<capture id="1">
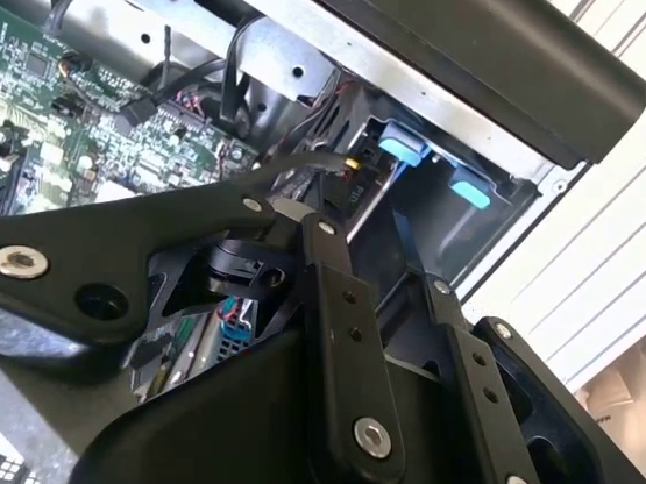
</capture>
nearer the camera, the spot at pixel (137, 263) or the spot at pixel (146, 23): The spot at pixel (137, 263).
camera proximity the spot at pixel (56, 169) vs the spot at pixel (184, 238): The spot at pixel (184, 238).
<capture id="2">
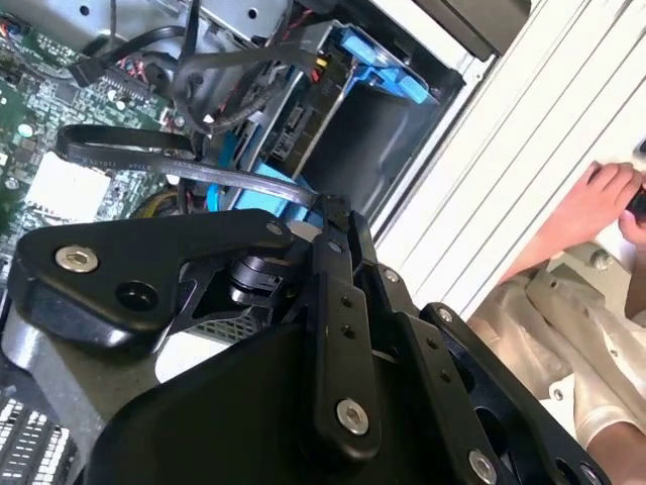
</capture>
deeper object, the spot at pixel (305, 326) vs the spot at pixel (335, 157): The spot at pixel (335, 157).
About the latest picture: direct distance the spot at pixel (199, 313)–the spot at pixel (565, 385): 57 cm.
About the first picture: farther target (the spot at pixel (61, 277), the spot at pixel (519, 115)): The spot at pixel (519, 115).
